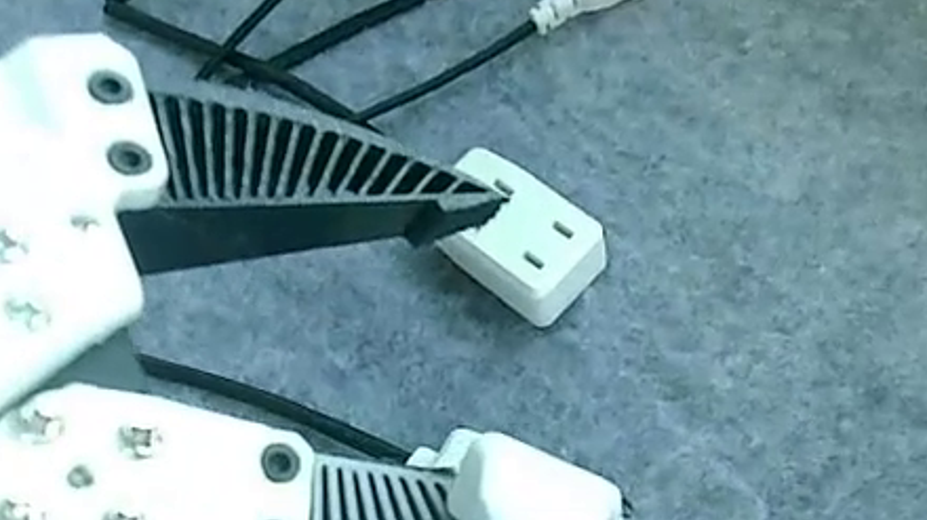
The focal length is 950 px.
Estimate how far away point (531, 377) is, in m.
0.254
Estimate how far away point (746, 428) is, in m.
0.247
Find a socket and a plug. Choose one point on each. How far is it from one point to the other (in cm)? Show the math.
Socket: pixel (521, 255), depth ≈ 24.7 cm
Plug: pixel (529, 502), depth ≈ 13.1 cm
Difference in the image plane ≈ 5.2 cm
Depth difference = 24.7 − 13.1 = 11.6 cm
Straight-line distance = √(difference in the image plane² + depth difference²) = √(5.2² + 11.6²) = 12.7 cm
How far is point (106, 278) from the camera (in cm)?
11.3
